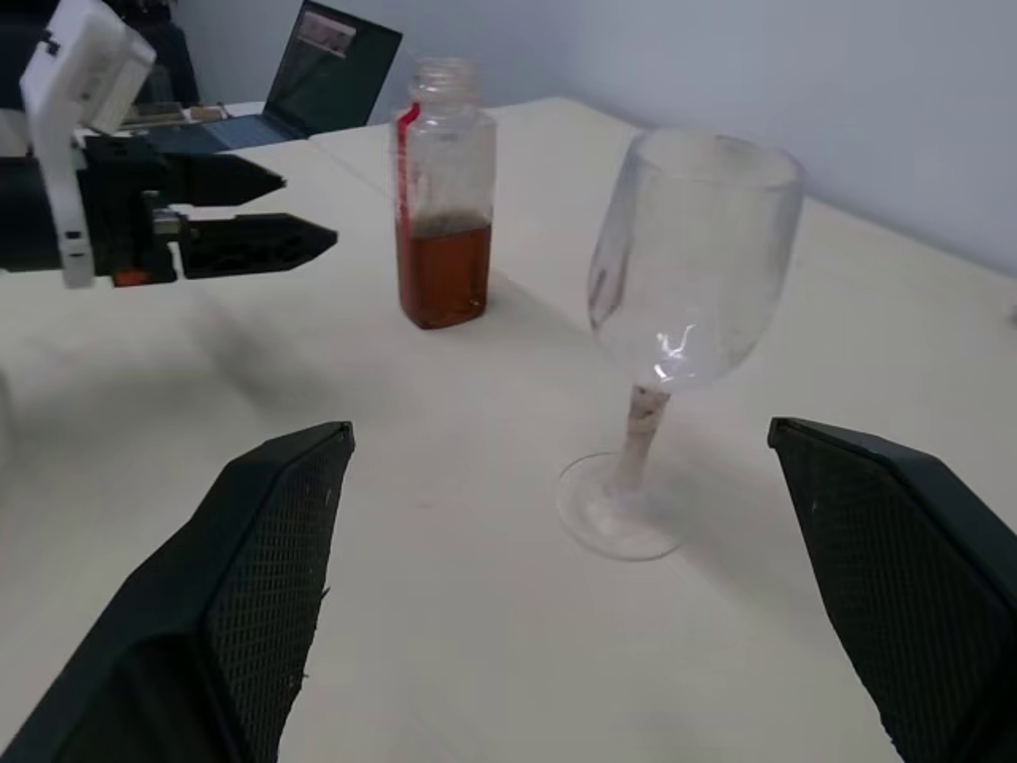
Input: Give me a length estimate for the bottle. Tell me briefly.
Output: About 15.5 centimeters, I think.
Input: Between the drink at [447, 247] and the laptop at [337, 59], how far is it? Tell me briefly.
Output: Roughly 83.0 centimeters in a straight line.
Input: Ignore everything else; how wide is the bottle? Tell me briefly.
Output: Something like 5.6 centimeters.
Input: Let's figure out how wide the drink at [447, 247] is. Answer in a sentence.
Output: I'd put it at 5.6 centimeters.
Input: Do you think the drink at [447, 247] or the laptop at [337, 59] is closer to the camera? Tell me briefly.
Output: Closer: the drink
